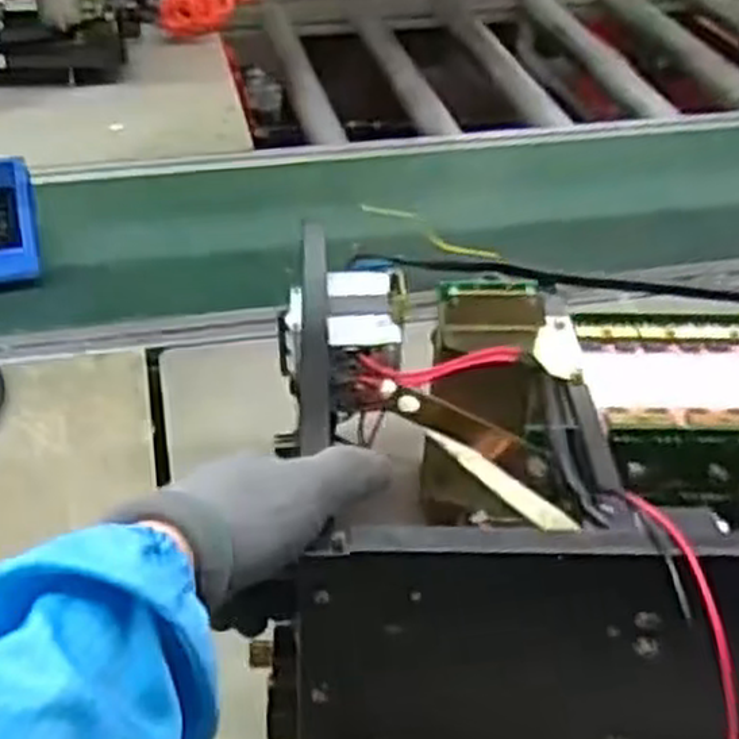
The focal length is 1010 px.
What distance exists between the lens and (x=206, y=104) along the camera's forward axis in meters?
1.34

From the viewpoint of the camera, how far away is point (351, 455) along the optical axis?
1.510ft

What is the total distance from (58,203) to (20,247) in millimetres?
171

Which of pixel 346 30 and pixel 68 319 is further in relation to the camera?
pixel 346 30

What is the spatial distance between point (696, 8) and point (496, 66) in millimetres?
470

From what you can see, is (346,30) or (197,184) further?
(346,30)

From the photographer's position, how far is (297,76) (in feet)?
4.87

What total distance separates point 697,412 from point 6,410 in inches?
20.95

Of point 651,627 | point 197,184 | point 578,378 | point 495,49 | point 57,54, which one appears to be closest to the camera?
point 651,627

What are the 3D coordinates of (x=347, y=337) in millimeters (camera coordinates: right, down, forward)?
(-13, -19, 602)

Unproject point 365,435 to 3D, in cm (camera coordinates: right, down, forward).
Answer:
(-0.3, 4.8, 73.0)

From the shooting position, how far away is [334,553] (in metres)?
0.43

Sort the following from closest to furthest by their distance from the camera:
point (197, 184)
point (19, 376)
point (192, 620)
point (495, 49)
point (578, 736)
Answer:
point (192, 620), point (578, 736), point (19, 376), point (197, 184), point (495, 49)

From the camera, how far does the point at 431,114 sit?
1360mm

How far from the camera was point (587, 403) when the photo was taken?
581 mm

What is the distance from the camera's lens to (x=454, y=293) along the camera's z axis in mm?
623

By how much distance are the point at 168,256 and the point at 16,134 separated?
0.34 meters

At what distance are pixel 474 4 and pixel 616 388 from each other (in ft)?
4.82

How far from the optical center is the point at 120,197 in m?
1.15

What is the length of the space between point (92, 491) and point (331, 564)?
36.0 centimetres

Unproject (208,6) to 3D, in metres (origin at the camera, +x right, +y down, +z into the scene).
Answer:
(-0.233, -0.525, 1.466)

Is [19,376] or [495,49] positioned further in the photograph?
[495,49]

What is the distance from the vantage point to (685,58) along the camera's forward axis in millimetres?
1637
